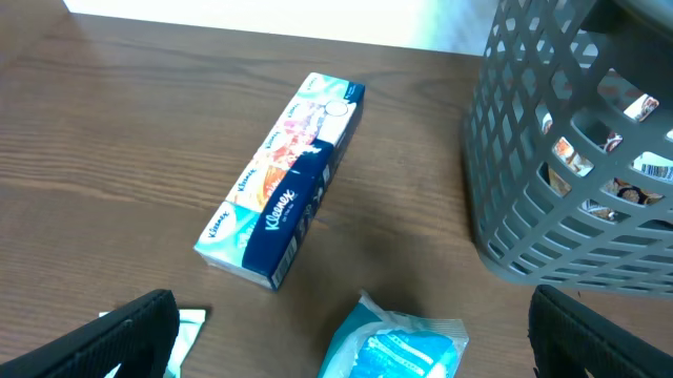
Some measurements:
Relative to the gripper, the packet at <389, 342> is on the right.
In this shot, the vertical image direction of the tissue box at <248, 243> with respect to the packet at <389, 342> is up.
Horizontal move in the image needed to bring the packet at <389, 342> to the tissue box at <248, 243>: left.
